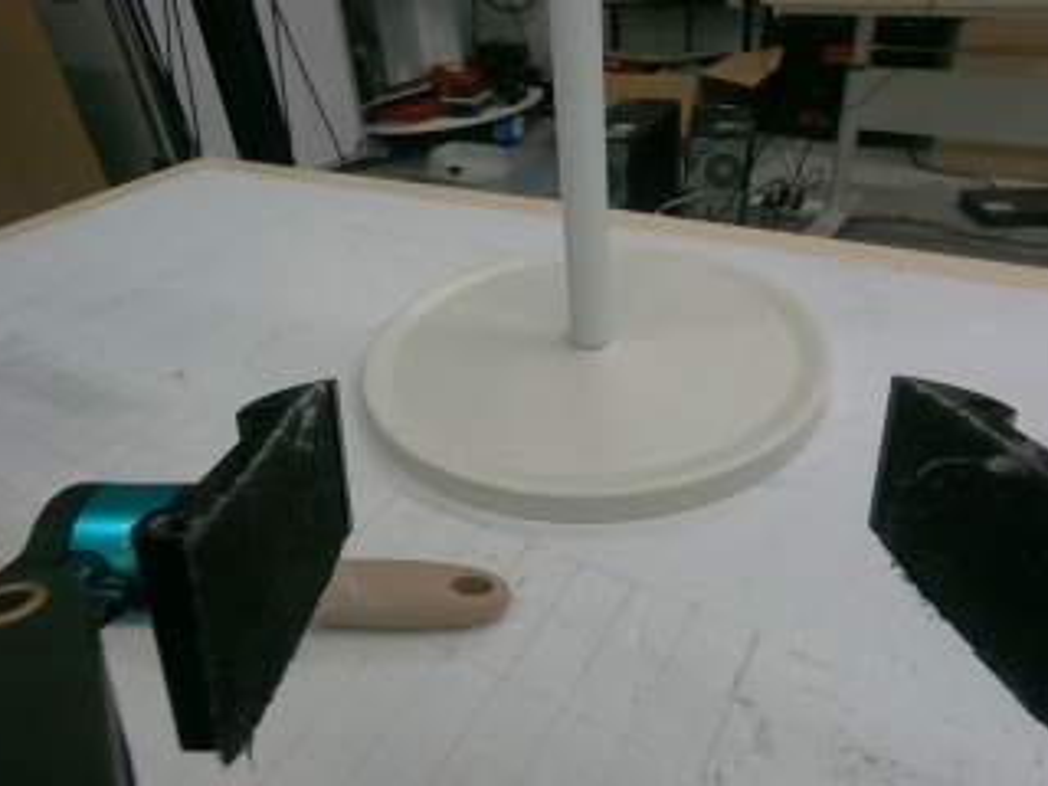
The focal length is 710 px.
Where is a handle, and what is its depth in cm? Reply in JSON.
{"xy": [384, 594], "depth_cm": 21.1}
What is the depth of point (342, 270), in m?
0.439
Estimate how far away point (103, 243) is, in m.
0.511
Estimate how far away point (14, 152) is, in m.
1.680
